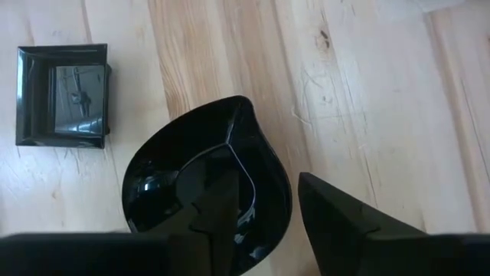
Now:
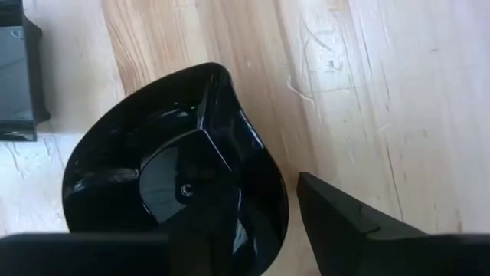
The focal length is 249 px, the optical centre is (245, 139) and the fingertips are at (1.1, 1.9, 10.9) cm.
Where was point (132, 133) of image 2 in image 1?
[175, 146]
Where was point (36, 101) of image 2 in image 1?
[103, 120]
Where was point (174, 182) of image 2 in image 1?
[203, 184]
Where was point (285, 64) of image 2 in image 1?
[290, 97]
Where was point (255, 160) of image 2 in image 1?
[267, 169]
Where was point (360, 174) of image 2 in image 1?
[346, 180]
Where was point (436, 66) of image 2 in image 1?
[399, 103]
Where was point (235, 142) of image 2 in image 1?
[253, 154]
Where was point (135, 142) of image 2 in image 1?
[177, 152]
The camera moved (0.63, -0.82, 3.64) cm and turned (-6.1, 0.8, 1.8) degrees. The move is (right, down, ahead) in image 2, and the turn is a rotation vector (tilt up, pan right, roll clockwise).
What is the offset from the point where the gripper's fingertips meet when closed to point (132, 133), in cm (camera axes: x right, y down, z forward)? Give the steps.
Same point in image 1: (175, 146)
Lens distortion: small
Corrected for the turn = (175, 146) rotated by (6.1, -0.8, -1.8) degrees = (171, 122)
Disparity in x = 171 - 132 = 39 px
Pixels from centre = 171 - 245 = -74 px
Depth = (focal length * move right - pixels from centre * move ahead) / disparity = (249 * 0.63 - (-74) * 3.64) / 39 = (156.87 - (-269.36)) / 39 = 426.23 / 39 = 10.9 cm
Right of the camera = (x - centre x) * depth / focal length = (132 - 245) * 10.9 / 249 = -4.9 cm
Down from the camera = (y - centre y) * depth / focal length = (133 - 139) * 10.9 / 249 = -0.3 cm
Offset = (right, down, depth) - fingertips = (-4.9, -0.3, 10.9) - (1.1, 1.9, 10.9) = (-6.0, -2.2, 0.0) cm
Between the fingers? no
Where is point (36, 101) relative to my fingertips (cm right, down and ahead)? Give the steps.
Same point in image 1: (103, 120)
Lens distortion: small
Corrected for the turn = (103, 120) rotated by (6.1, -0.8, -1.8) degrees = (95, 97)
Disparity in x = 95 - 36 = 59 px
Pixels from centre = 95 - 245 = -150 px
Depth = (focal length * move right - pixels from centre * move ahead) / disparity = (249 * 0.63 - (-150) * 3.64) / 59 = (156.87 - (-546)) / 59 = 702.87 / 59 = 11.9 cm
Right of the camera = (x - centre x) * depth / focal length = (36 - 245) * 11.9 / 249 = -10.0 cm
Down from the camera = (y - centre y) * depth / focal length = (101 - 139) * 11.9 / 249 = -1.8 cm
Offset = (right, down, depth) - fingertips = (-10.0, -1.8, 11.9) - (1.1, 1.9, 10.9) = (-11.1, -3.7, 1.0) cm
Between the fingers? no
